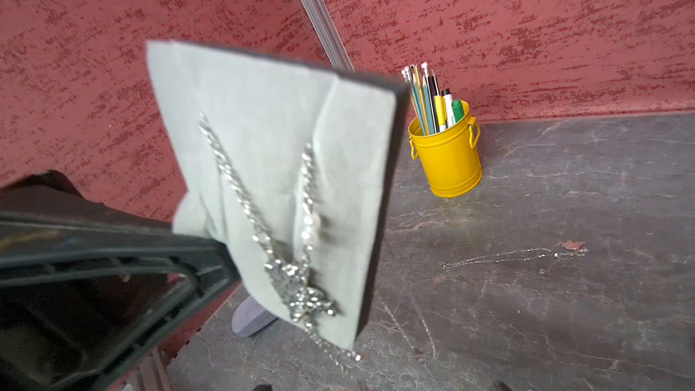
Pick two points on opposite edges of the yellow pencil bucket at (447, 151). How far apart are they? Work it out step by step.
Real span ≈ 8.6 cm
Opposite edges: (421, 162), (476, 142)
Span in the image = √((476 − 421)² + (162 − 142)²) = 59 px
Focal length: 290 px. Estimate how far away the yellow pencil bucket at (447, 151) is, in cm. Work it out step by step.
Distance from the camera = focal length × real span / span in the image = 290 × 8.6 / 59 = 42.3 cm
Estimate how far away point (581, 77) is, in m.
0.467
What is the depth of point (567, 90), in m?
0.493
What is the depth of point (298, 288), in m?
0.082
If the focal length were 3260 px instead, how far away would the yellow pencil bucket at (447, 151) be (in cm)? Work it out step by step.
Distance from the camera = focal length × real span / span in the image = 3260 × 8.6 / 59 = 475.2 cm
